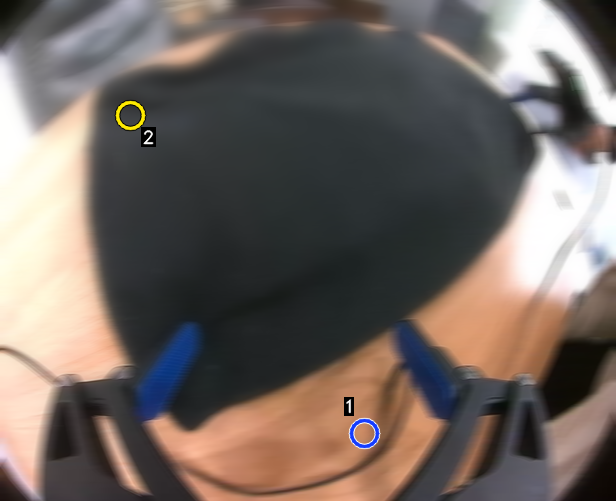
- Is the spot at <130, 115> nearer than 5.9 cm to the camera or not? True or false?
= False.
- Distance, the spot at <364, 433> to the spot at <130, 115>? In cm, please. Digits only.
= 29.6
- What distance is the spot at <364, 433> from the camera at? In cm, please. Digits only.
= 12.2
